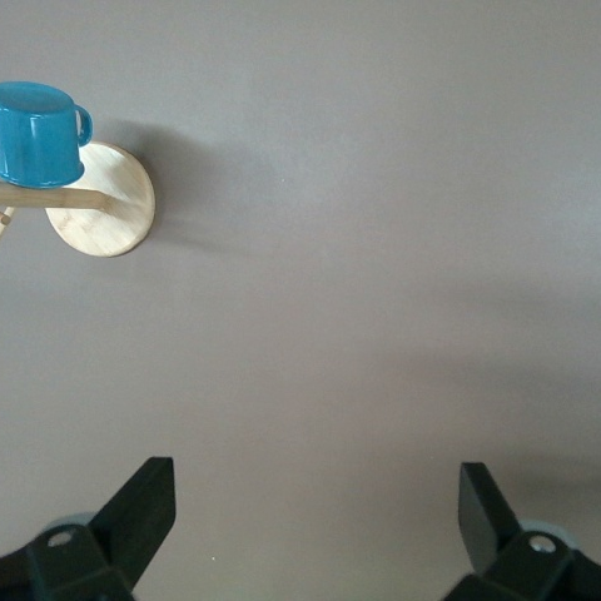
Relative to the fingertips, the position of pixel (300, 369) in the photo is higher.
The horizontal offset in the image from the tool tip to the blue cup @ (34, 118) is 25.4 centimetres to the left.
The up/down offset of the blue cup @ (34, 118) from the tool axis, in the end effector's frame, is 19.8 centimetres up.
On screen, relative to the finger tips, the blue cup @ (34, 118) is higher.
